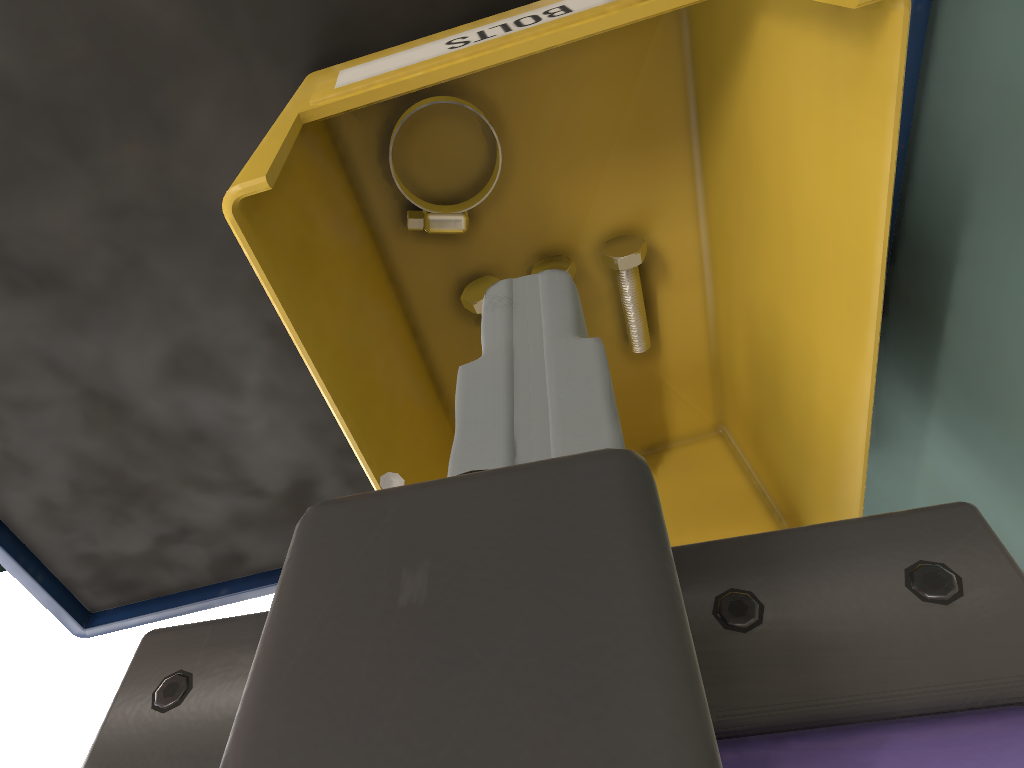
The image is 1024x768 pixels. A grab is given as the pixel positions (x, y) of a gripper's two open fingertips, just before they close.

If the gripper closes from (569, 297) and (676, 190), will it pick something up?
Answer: No

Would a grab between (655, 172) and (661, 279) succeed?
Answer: No

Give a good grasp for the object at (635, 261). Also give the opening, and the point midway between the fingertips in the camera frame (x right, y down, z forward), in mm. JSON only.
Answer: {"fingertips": [[610, 200], [624, 291]], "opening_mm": 44, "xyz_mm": [46, -59, 292]}

